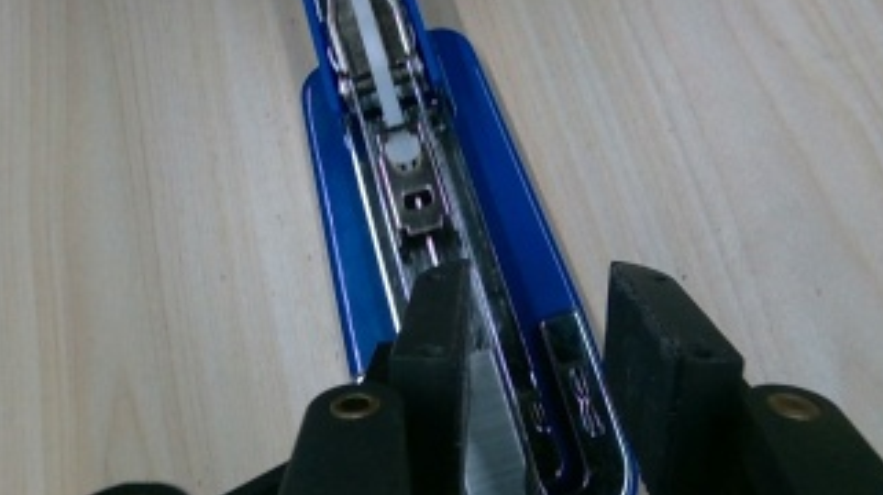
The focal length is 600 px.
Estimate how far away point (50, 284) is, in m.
0.164
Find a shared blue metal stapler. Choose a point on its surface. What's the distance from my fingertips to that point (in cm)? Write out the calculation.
Where the fingertips would meet: at (536, 309), depth ≈ 11.2 cm
Shared blue metal stapler: at (427, 193), depth ≈ 13.1 cm
Ahead = object depth − fingertip depth = 13.1 − 11.2 = 1.9 cm
Right of the fingertips ≈ -2.2 cm
Down from the fingertips ≈ -2.4 cm
Straight-line distance = √(ahead² + right² + down²) = √(1.9² + (-2.2)² + (-2.4)²) = 3.8 cm
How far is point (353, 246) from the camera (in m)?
0.147
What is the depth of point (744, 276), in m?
0.149
